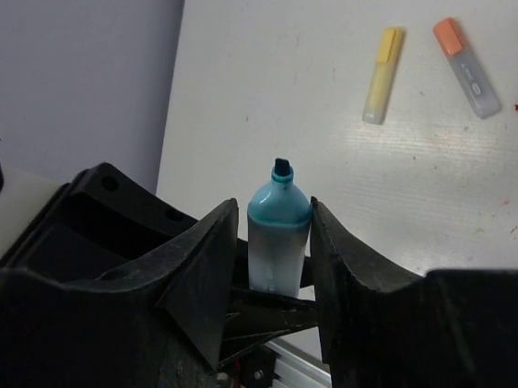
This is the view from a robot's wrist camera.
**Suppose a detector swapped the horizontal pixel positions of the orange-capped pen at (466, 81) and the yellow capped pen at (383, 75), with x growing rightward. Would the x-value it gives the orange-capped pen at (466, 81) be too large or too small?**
Too small

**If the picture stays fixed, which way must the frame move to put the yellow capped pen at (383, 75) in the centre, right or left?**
Right

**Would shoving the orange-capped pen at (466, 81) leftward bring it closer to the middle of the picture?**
Yes

